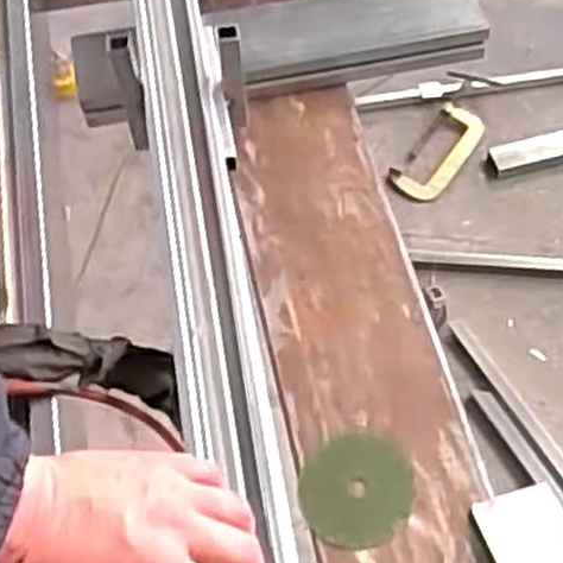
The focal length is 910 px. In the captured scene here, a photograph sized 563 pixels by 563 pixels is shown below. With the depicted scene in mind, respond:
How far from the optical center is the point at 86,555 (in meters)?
0.481

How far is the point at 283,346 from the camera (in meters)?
0.816

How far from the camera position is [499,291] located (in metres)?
1.594

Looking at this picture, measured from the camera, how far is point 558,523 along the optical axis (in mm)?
699

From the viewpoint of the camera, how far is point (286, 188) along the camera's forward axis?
90.3cm

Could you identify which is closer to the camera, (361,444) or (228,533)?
(228,533)

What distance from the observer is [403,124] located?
1.791m

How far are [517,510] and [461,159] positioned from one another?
111.5 cm

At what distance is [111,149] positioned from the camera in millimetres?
1824

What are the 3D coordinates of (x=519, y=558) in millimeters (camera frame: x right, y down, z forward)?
(182, 212, 685)

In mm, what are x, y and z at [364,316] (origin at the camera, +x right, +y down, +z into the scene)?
(76, 32, 823)

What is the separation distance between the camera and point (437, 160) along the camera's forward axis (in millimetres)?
1743

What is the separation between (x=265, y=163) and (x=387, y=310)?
8.52 inches

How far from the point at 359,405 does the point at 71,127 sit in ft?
4.043

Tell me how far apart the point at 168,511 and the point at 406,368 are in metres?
0.330

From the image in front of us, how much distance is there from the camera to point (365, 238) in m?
0.869

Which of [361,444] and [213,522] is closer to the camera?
[213,522]

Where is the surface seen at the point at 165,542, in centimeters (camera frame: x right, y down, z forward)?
(-5.9, 13.6, 49.2)

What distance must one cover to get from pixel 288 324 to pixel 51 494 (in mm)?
358

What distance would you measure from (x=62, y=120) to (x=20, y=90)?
0.977 metres
